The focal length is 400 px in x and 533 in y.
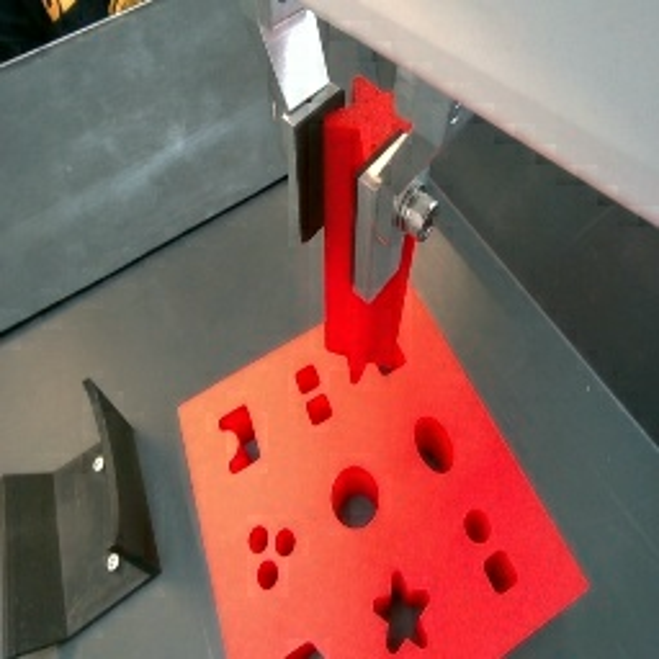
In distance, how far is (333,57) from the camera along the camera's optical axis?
1.717 feet

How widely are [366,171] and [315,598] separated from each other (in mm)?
228

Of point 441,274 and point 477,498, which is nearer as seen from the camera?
point 477,498

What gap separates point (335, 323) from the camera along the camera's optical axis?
0.177 metres

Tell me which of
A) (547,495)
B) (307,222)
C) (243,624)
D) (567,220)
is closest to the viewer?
(307,222)

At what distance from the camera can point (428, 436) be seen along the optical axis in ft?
1.082

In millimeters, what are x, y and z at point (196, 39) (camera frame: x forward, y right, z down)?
(489, -153, -267)

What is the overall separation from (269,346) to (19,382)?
27.8 cm

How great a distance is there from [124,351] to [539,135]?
1.486 ft

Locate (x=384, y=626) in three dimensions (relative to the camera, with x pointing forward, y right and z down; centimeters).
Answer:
(25.7, 4.0, 14.4)

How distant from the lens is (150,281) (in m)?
0.481

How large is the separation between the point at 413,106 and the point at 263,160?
45.4 cm

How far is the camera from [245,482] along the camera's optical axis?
308 millimetres

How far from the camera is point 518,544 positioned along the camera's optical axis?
0.270 metres

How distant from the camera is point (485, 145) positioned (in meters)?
0.413

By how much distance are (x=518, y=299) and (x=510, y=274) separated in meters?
0.027

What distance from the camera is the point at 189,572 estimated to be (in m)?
0.331

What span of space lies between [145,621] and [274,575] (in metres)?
0.117

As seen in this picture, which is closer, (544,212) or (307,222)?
(307,222)

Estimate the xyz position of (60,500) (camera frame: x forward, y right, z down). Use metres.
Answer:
(0.363, -0.239, 0.117)

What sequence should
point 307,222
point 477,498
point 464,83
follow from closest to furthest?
1. point 464,83
2. point 307,222
3. point 477,498

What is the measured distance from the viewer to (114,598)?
32.2 centimetres

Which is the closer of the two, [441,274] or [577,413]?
[577,413]
